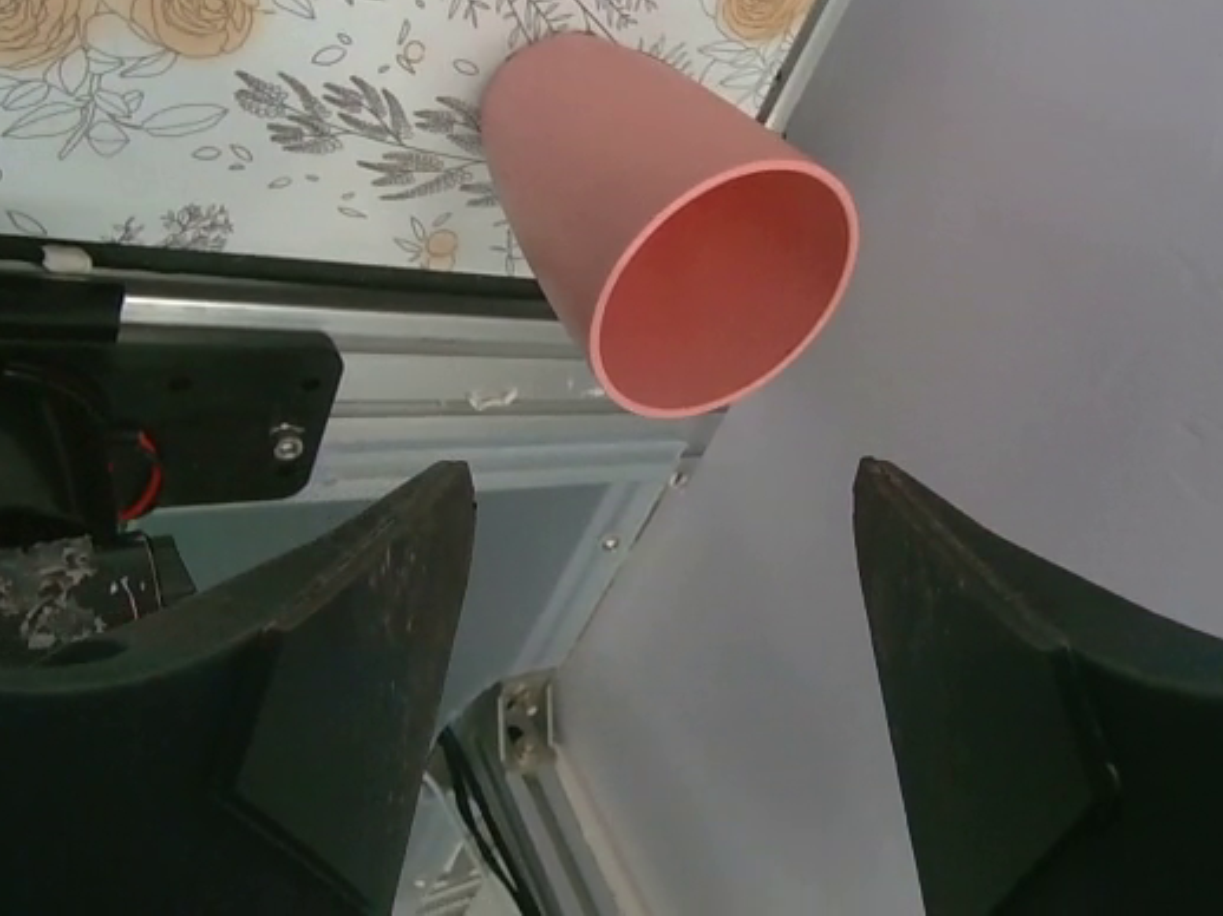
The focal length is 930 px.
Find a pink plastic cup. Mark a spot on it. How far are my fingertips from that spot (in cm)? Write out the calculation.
Where the fingertips would meet: at (662, 479), depth ≈ 14.9 cm
Pink plastic cup: at (688, 244), depth ≈ 28.2 cm
Ahead = object depth − fingertip depth = 28.2 − 14.9 = 13.3 cm
Right of the fingertips ≈ 0.6 cm
Down from the fingertips ≈ -5.4 cm
Straight-line distance = √(ahead² + right² + down²) = √(13.3² + 0.6² + (-5.4)²) = 14.4 cm
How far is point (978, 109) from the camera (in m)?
0.33
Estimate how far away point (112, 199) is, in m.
0.24
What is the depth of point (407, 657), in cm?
11.1
